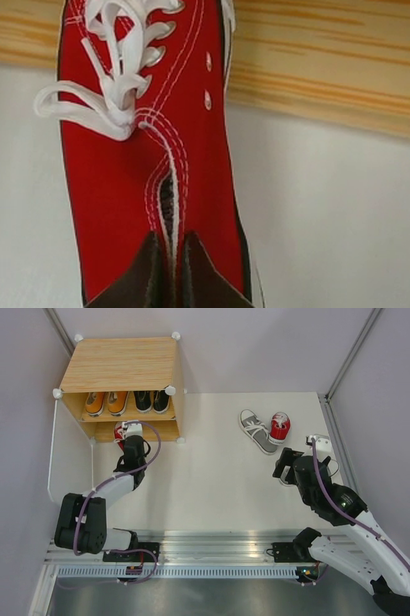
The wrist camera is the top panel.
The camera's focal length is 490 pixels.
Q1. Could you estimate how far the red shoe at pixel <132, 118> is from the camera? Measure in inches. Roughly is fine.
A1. 7 in

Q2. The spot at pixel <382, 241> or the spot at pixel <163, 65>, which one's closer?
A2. the spot at pixel <163, 65>

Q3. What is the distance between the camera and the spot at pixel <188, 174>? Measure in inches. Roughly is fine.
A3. 6 in

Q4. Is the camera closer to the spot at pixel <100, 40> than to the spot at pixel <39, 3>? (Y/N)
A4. Y

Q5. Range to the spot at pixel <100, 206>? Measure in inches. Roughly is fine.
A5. 7 in

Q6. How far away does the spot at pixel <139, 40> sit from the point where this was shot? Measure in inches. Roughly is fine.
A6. 7 in

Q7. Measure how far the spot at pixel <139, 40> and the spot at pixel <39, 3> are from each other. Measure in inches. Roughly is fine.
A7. 7 in

